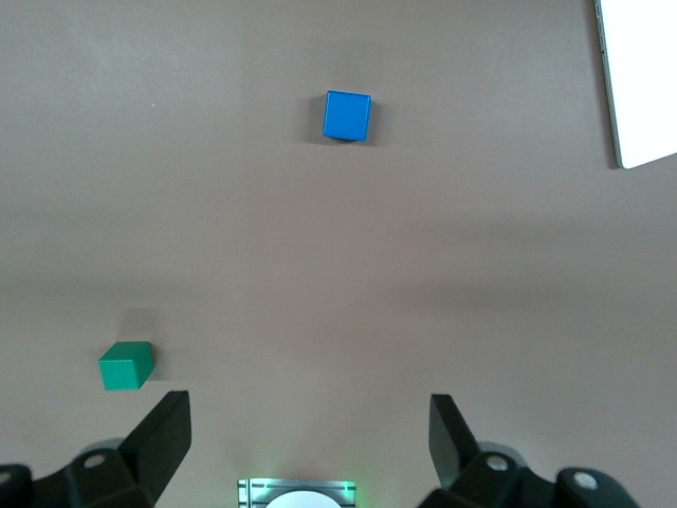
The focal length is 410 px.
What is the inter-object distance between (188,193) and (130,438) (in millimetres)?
455

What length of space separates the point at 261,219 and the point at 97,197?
214mm

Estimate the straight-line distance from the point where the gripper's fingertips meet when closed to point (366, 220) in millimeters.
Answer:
398

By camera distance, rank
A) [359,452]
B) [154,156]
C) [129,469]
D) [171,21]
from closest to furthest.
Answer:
[129,469], [171,21], [154,156], [359,452]

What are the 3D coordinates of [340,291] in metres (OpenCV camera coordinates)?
(-0.002, 0.050, 0.575)

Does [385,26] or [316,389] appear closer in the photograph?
[385,26]

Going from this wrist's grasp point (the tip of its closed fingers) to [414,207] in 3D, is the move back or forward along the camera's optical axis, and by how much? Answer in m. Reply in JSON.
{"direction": "forward", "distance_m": 0.378}

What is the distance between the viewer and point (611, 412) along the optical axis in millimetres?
646

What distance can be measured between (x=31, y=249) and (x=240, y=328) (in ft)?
0.98

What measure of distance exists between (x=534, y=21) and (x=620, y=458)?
686 mm

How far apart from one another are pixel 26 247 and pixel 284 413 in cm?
43.1

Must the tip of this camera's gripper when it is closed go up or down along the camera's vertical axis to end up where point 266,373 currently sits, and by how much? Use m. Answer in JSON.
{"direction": "down", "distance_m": 0.116}

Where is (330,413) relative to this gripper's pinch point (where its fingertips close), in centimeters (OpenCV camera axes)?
(-0.6, 18.6, 47.2)

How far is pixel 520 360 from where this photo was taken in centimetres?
61.4

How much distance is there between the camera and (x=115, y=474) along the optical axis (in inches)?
4.02

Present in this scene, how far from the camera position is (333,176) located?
527 mm

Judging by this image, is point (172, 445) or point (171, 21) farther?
point (171, 21)

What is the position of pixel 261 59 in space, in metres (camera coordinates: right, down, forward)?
(-0.094, -0.233, 0.484)

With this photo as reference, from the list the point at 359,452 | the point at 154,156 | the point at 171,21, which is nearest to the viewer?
the point at 171,21

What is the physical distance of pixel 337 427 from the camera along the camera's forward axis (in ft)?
2.11

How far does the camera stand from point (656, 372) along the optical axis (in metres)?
0.62

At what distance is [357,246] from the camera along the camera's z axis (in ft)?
1.82

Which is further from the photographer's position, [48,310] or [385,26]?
[48,310]

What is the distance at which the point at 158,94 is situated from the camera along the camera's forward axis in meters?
0.49

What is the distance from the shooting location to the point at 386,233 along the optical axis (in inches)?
21.68

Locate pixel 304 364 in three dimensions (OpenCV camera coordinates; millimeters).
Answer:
(-55, 162, 609)

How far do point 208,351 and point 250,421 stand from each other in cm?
13.5
